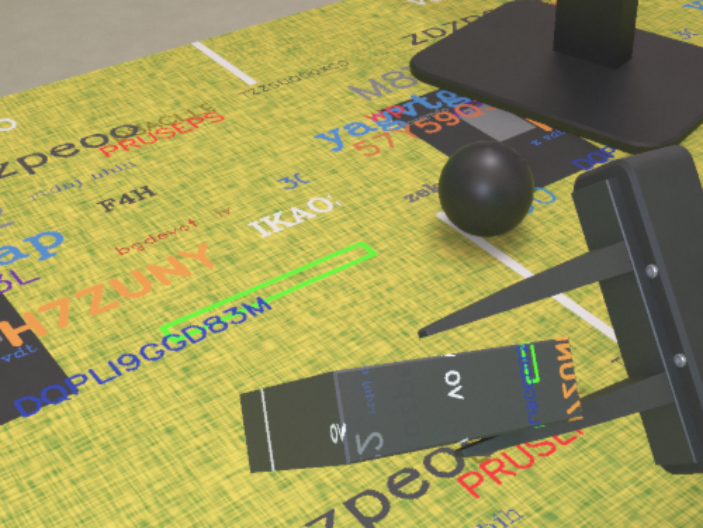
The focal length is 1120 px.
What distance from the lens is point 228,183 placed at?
2.375 feet

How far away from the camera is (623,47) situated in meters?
0.816

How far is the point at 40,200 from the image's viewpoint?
714 millimetres

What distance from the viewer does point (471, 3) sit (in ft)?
3.123

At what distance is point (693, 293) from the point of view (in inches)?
15.93

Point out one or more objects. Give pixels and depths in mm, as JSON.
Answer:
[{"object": "ball", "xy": [485, 189], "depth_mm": 628}, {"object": "box", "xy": [409, 406], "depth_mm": 322}]

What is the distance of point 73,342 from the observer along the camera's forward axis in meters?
0.600

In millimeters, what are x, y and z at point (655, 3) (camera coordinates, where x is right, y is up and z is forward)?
(262, 224, 944)

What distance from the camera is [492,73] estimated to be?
0.819 metres

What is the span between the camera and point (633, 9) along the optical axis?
80.6cm
